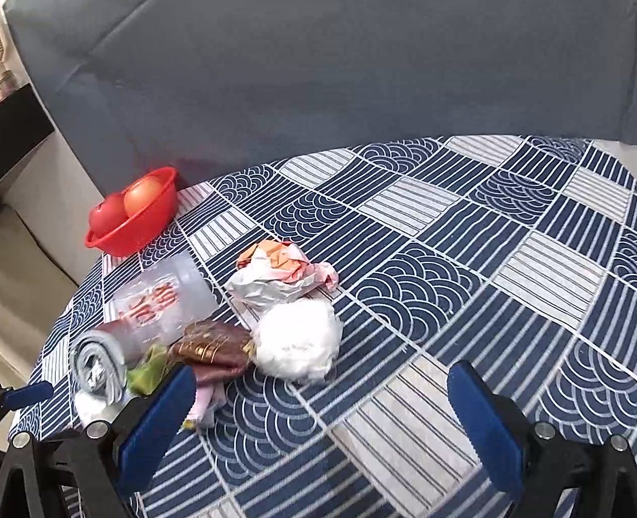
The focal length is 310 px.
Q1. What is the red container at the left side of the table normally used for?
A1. It is normally used for holding things such as fruit or other food.

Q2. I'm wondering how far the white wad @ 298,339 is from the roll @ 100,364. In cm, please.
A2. 16.2

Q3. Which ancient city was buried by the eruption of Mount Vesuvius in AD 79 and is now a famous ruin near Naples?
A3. Pompeii

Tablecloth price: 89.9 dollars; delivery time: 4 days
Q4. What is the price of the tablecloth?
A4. The tablecloth costs 89.9 dollars.

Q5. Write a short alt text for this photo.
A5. Robot gripper jaws reach over a blue and white patterned cloth with crumpled items and a red bowl on it.

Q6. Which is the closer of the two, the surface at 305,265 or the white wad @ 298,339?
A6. white wad @ 298,339

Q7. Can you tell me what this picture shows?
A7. It shows a table covered with a navy and white patterned cloth, holding a pile of crumpled wrappers and wads, a rolled grey item and a red bowl with round reddish items, with two dark gripper jaws in the foreground.

